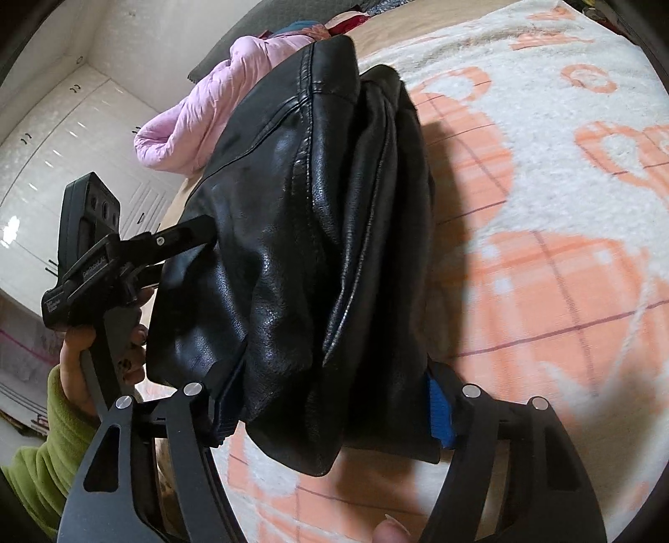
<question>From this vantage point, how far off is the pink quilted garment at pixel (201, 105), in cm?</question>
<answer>72 cm or so.</answer>
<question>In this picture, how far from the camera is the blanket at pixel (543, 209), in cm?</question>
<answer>Depth: 10 cm.</answer>
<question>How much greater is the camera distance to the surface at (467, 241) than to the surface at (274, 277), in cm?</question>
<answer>Around 3 cm, I think.</answer>
